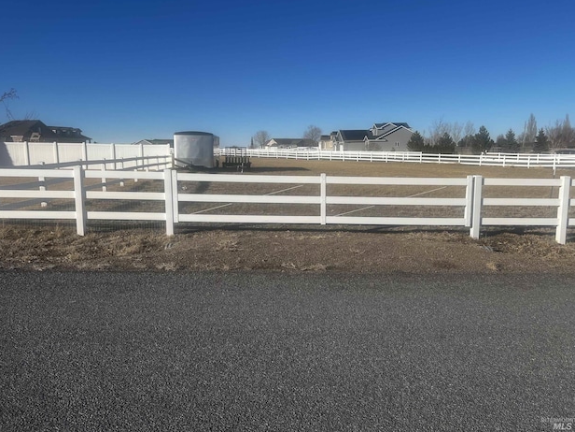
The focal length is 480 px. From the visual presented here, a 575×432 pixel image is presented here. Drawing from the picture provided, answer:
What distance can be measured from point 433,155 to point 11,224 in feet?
162

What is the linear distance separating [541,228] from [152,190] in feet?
44.4

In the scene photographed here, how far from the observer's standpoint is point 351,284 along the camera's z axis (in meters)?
5.84

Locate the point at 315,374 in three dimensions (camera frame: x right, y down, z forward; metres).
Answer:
(0.20, 1.18, 3.54)

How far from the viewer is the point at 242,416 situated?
3.00 m

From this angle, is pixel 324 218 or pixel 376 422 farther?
pixel 324 218

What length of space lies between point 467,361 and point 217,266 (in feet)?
12.6

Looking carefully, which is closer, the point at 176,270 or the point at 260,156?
the point at 176,270

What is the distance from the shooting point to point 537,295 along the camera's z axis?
5.48 metres

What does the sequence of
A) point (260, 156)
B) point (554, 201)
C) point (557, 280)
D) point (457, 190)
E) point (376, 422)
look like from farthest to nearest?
point (260, 156)
point (457, 190)
point (554, 201)
point (557, 280)
point (376, 422)

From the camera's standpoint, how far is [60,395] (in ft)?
10.5

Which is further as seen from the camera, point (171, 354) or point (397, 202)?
point (397, 202)

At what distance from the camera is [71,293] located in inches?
211

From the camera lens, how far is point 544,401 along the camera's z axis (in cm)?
321

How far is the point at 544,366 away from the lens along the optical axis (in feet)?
12.2

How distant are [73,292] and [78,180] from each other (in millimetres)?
3901

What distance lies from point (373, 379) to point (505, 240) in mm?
6175

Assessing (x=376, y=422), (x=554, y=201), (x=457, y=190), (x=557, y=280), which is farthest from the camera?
(x=457, y=190)

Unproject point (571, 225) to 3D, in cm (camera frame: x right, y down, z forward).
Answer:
(543, 19, 910)

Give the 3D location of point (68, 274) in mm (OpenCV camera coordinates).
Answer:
(-2818, 751, 6137)

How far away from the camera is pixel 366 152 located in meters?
59.4

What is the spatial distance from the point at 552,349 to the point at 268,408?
253cm

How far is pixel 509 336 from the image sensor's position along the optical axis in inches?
169
